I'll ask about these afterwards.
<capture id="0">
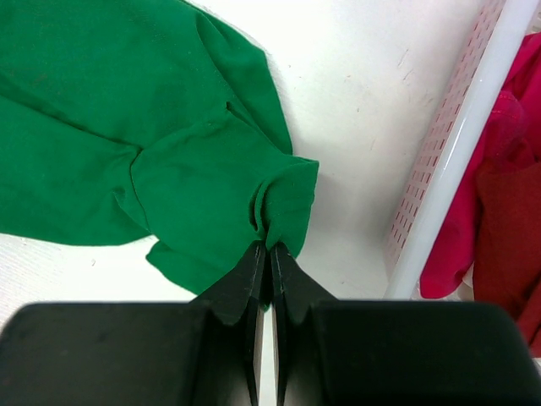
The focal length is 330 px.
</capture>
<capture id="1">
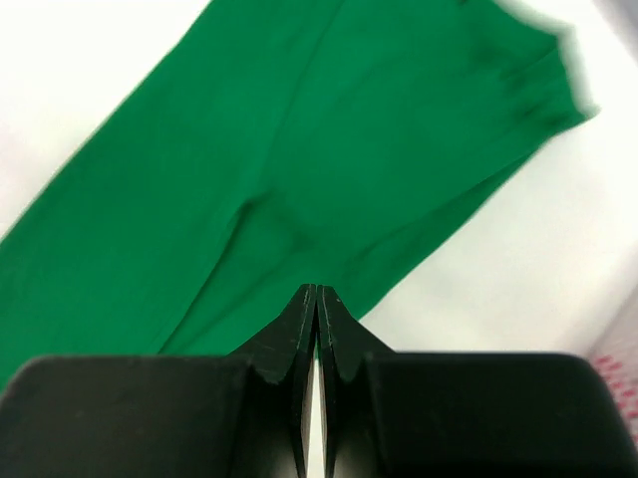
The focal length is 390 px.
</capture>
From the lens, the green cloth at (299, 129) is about 274 mm away.
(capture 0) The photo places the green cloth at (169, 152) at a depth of 242 mm.
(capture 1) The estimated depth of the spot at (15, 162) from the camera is 265 mm.
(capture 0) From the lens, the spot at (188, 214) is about 242 mm away.
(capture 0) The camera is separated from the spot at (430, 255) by 212 mm.
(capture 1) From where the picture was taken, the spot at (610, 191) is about 305 mm away.
